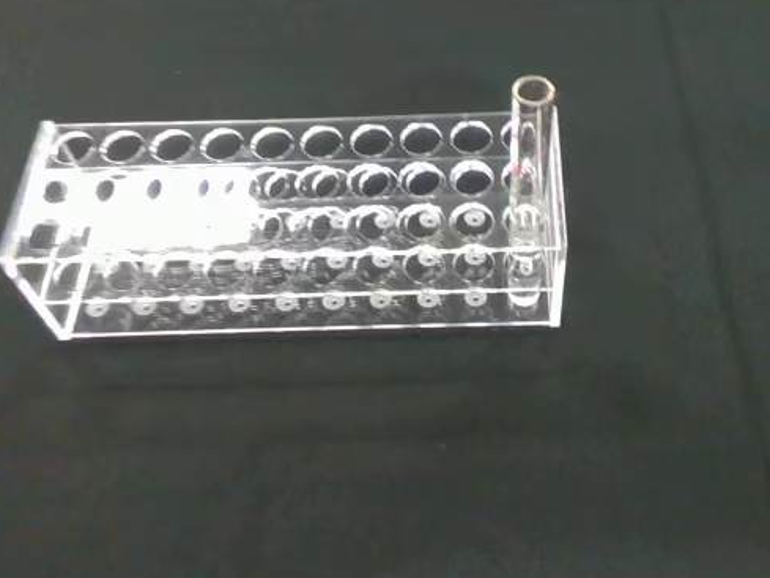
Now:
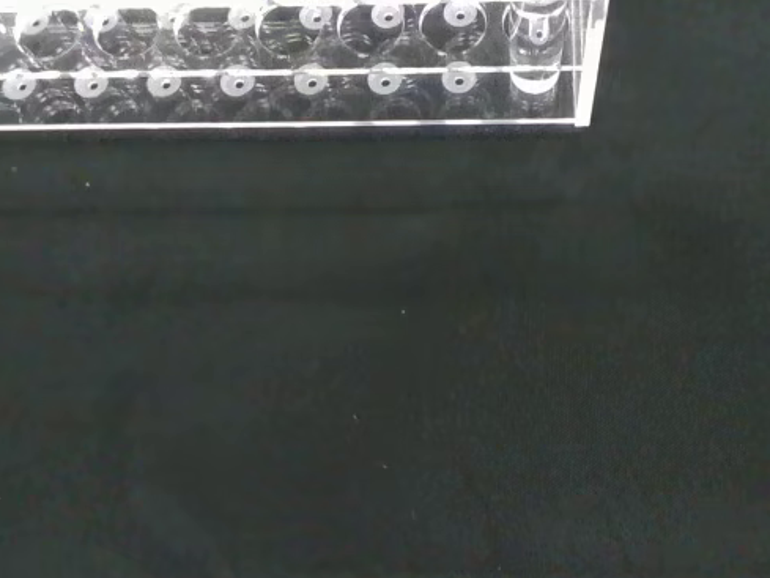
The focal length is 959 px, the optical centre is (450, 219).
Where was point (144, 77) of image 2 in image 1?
[273, 299]
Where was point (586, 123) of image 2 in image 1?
[557, 324]
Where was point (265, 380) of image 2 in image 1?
[355, 490]
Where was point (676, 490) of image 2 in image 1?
[624, 554]
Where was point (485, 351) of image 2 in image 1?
[498, 469]
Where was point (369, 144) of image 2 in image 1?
[418, 338]
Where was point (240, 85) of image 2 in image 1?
[335, 303]
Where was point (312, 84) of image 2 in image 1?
[381, 301]
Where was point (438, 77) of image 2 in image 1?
[462, 296]
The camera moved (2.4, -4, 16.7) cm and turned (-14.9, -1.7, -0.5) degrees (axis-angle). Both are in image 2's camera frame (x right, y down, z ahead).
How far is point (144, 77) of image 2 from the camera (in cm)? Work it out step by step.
Same point in image 1: (273, 299)
Lens distortion: small
With the camera's turn undone = (273, 299) rotated by (14.9, 1.7, 0.5) degrees = (301, 46)
Disparity in x = 301 - 144 = 157 px
Pixels from centre = 301 - 450 = -149 px
Depth = (focal length * move right - pixels from centre * move ahead) / disparity = (959 * 2.4 - (-149) * 16.7) / 157 = (2301.6 - (-2488.3)) / 157 = 4789.9 / 157 = 30.5 cm
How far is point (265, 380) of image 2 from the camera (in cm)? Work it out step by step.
Same point in image 1: (355, 490)
Lens distortion: small
With the camera's turn undone = (355, 490) rotated by (14.9, 1.7, 0.5) degrees = (386, 233)
Disparity in y = 233 - 380 = -147 px
Pixels from centre = 233 - 219 = 14 px
Depth = (focal length * move down - pixels from centre * move ahead) / disparity = (959 * (-4) - 14 * 16.7) / (-147) = (-3836 - 233.8) / (-147) = -4069.8 / (-147) = 27.7 cm
